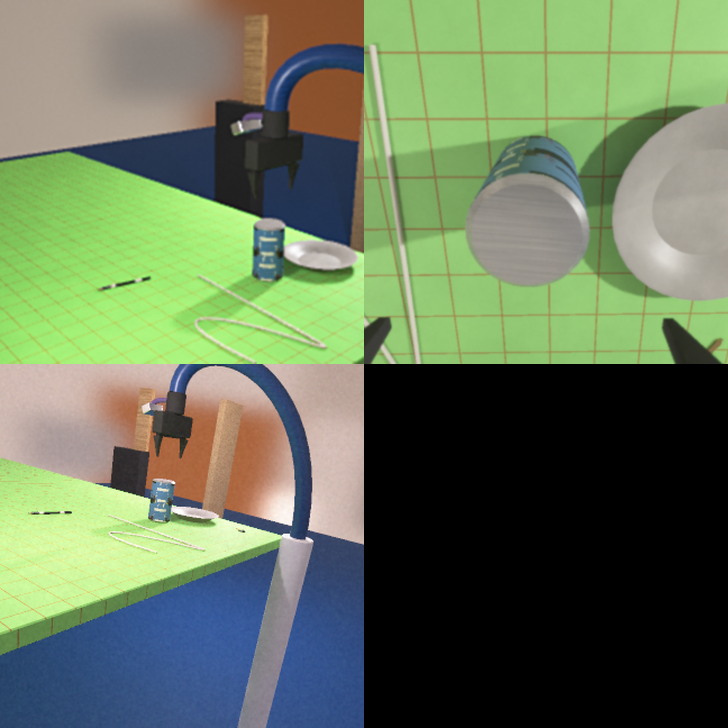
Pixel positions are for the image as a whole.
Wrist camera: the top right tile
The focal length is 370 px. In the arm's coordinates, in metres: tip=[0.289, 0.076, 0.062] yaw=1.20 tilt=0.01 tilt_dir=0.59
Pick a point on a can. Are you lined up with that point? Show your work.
Can: pixel (529, 215)
Going straight down, the gripper lands at: (534, 245)
Gap right in the picture ≈ -0.002 m
Gap up in the picture ≈ 0.016 m
Picture right, in the arm's axes = (cos(yaw), sin(yaw)) = (cos(1.20), sin(1.20)) = (0.362, 0.932)
Picture up, in the arm's axes = (-sin(yaw), cos(yaw)) = (-0.932, 0.362)
Move = gap right × picture right + gap up × picture up = -0.002 × (0.362, 0.932) + 0.016 × (-0.932, 0.362) = (-0.016, 0.004) m
Target = tip + move = (0.289, 0.076) + (-0.016, 0.004) = (0.273, 0.080) m
Length of the move = √((-0.016)² + 0.004²) = 0.016 m
Lined up (within 0.02 m)? 0.016 < 0.02, so yes
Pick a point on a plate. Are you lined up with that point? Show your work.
Plate: pixel (717, 201)
Going straight down, the gripper lands at: (534, 245)
Gap right in the picture ≈ 0.150 m
Gap up in the picture ≈ -0.015 m, after correcting for the viewing angle (in raw pixels, the point is above the landing spot)
Picture right, in the arm's axes = (cos(yaw), sin(yaw)) = (cos(1.20), sin(1.20)) = (0.362, 0.932)
Picture up, in the arm's axes = (-sin(yaw), cos(yaw)) = (-0.932, 0.362)
Move = gap right × picture right + gap up × picture up = 0.150 × (0.362, 0.932) + (-0.015) × (-0.932, 0.362) = (0.068, 0.134) m
Target = tip + move = (0.289, 0.076) + (0.068, 0.134) = (0.357, 0.210) m
Length of the move = √(0.068² + 0.134²) = 0.150 m
Lined up (within 0.02 m)? 0.150 ≥ 0.02, so no
